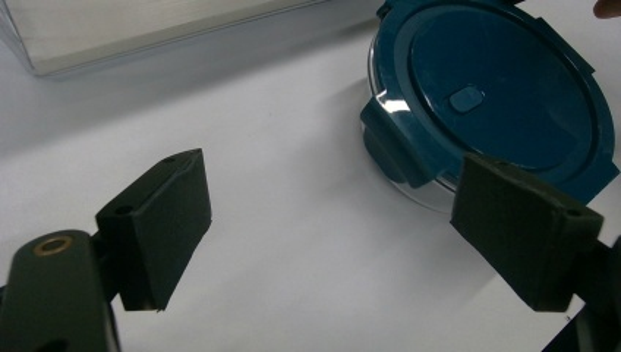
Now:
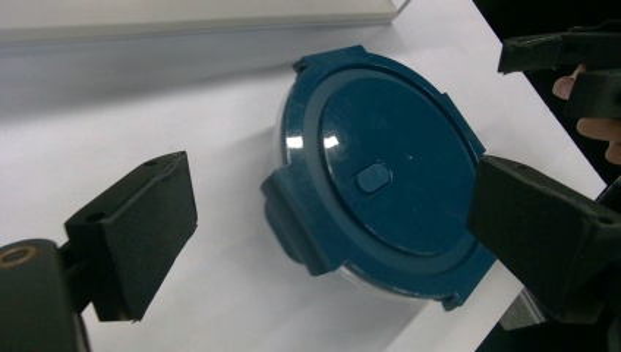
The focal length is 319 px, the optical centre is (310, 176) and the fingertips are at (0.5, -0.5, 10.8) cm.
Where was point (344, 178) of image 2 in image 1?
[437, 101]
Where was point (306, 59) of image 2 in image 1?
[389, 2]
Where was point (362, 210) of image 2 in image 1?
[458, 129]
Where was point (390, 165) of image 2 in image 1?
[482, 86]
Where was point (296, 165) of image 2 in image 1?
[391, 90]
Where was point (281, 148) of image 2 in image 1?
[376, 79]
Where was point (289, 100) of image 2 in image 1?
[377, 39]
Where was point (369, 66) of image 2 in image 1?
[452, 1]
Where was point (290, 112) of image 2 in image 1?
[380, 48]
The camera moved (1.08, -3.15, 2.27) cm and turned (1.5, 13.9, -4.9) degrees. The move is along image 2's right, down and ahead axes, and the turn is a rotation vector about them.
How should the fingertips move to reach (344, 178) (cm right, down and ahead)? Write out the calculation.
Match in image 1: (437, 101)
Lens distortion: small
Corrected for the turn = (437, 101) rotated by (-1.5, -13.9, 4.9) degrees = (358, 121)
Shift in y = 121 - 178 = -57 px
Pixels from centre = 121 - 176 = -55 px
Depth = (focal length × move down - pixels from centre × move ahead) / shift = (319 × (-3.15) - (-55) × 2.27) / (-57) = (-1004.85 - (-124.85)) / (-57) = -880 / (-57) = 15.4 cm
Right of the camera = (x - centre x) × depth / focal length = (344 - 310) × 15.4 / 319 = 1.6 cm
Down from the camera = (y - centre y) × depth / focal length = (178 - 176) × 15.4 / 319 = 0.1 cm
Offset = (right, down, depth) - fingertips = (1.6, 0.1, 15.4) - (0.5, -0.5, 10.8) = (1.1, 0.6, 4.6) cm
Between the fingers? no
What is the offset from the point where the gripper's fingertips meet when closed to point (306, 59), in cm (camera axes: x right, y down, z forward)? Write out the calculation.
Match in image 1: (389, 2)
Lens distortion: small
Corrected for the turn = (389, 2) rotated by (-1.5, -13.9, 4.9) degrees = (323, 22)
Shift in y = 22 - 59 = -37 px
Pixels from centre = 22 - 176 = -154 px
Depth = (focal length × move down - pixels from centre × move ahead) / shift = (319 × (-3.15) - (-154) × 2.27) / (-37) = (-1004.85 - (-349.58)) / (-37) = -655.27 / (-37) = 17.7 cm
Right of the camera = (x - centre x) × depth / focal length = (306 - 310) × 17.7 / 319 = -0.2 cm
Down from the camera = (y - centre y) × depth / focal length = (59 - 176) × 17.7 / 319 = -6.5 cm
Offset = (right, down, depth) - fingertips = (-0.2, -6.5, 17.7) - (0.5, -0.5, 10.8) = (-0.7, -6.0, 6.9) cm
Between the fingers? no
